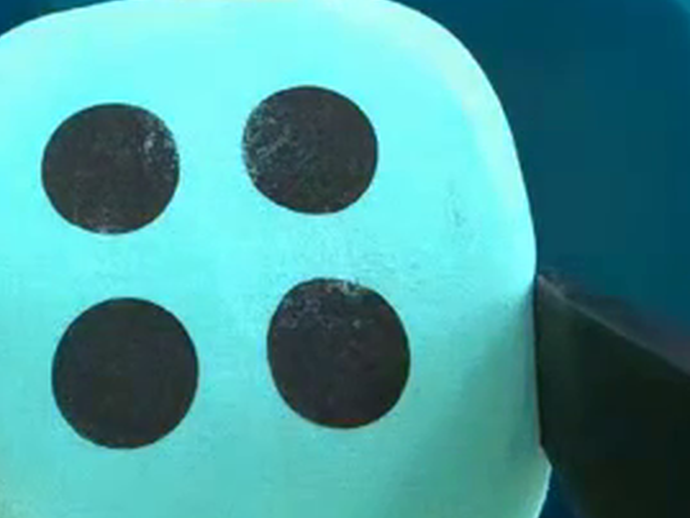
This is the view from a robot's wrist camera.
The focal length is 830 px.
- Could you estimate how far the spot at x=262, y=511 is from the camera in centimeters? Answer in a sentence.
- The spot at x=262, y=511 has a depth from the camera of 9.9 cm.
- hey which is further back, the spot at x=262, y=142 or the spot at x=629, y=60
Answer in a sentence.
- Of the spot at x=262, y=142 and the spot at x=629, y=60, the one with the larger depth is the spot at x=629, y=60.
- please estimate depth for the spot at x=370, y=470
(Unit: centimeters) Answer in a sentence.
- Measured from the camera, the spot at x=370, y=470 is 10.2 cm away.
- Can you see whether the spot at x=578, y=83 or the spot at x=178, y=239 is farther from the camera? Answer in a sentence.
- Checking the spot at x=578, y=83 against the spot at x=178, y=239, the farther from the camera turns out to be the spot at x=578, y=83.
- does the camera sit more than 22 cm from the spot at x=419, y=221
(Y/N)
- N.
